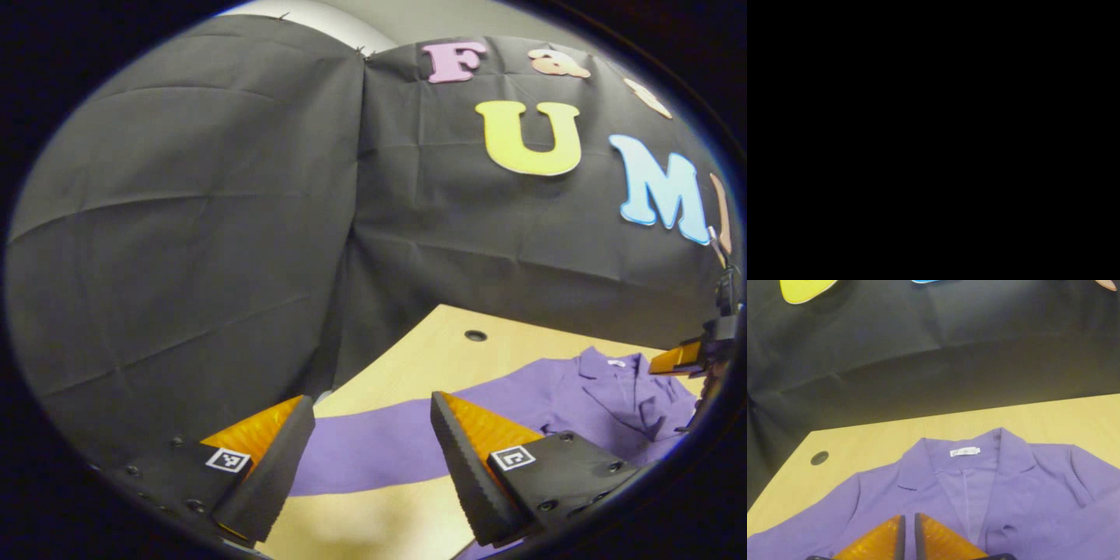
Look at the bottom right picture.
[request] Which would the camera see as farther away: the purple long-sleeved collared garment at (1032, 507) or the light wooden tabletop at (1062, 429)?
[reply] The light wooden tabletop.
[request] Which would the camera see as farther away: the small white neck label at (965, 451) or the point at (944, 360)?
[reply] The point at (944, 360).
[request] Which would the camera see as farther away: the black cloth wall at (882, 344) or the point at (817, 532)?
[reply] The black cloth wall at (882, 344).
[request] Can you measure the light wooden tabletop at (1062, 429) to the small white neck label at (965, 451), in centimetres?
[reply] 22 cm.
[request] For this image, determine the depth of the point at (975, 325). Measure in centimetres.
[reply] 35 cm.
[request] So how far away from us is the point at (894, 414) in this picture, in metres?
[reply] 0.49 m.
